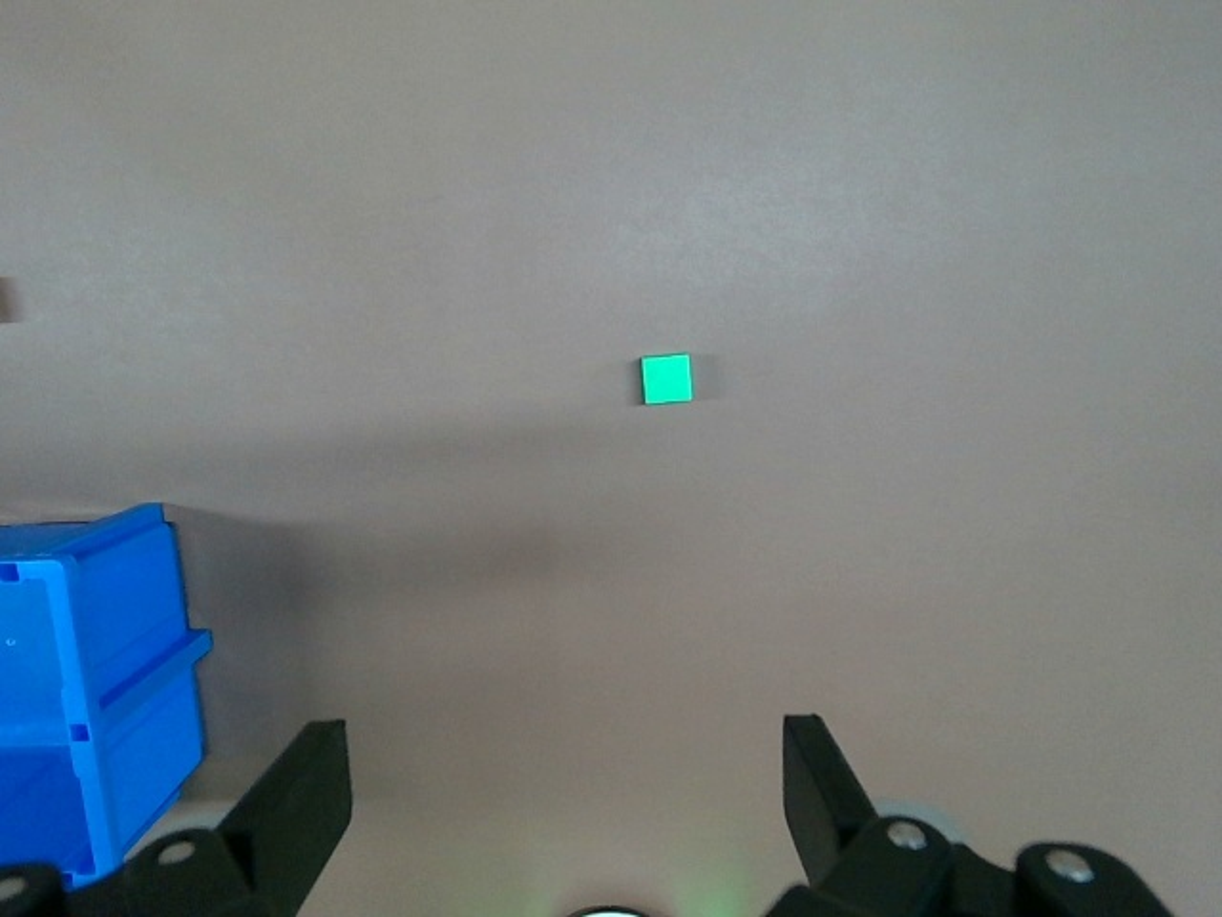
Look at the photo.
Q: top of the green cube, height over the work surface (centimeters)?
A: 2.6 centimetres
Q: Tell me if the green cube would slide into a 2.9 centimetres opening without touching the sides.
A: no
